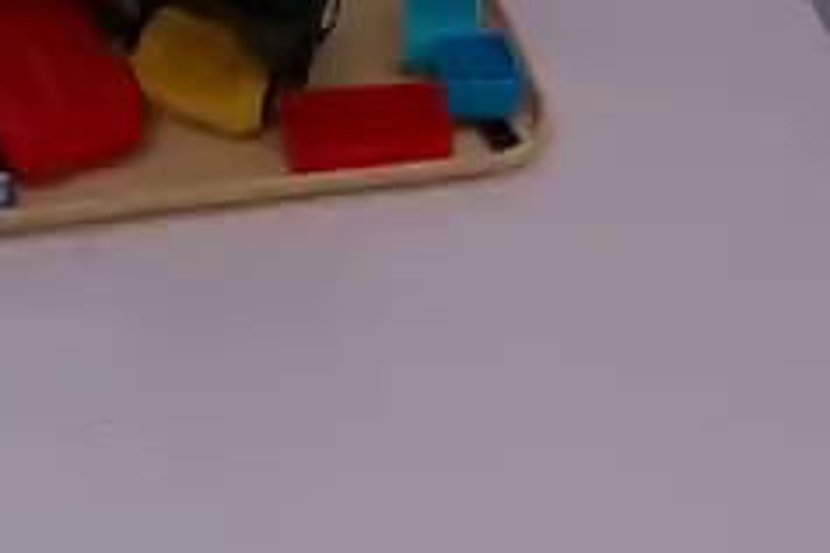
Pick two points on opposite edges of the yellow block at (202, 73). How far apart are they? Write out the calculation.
Actual size ≈ 5.5 cm
Endpoints: (136, 48), (264, 96)
Apparent size = √((264 - 136)² + (96 - 48)²) = 137 px
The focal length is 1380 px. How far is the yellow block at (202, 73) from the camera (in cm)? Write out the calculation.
Distance from the camera = focal length × actual size / apparent size = 1380 × 5.5 / 137 = 55.4 cm
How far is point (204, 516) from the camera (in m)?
0.451
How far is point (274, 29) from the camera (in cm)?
51.9
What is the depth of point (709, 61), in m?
0.617
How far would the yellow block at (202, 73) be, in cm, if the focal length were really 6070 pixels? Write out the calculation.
Distance from the camera = focal length × actual size / apparent size = 6070 × 5.5 / 137 = 243.7 cm
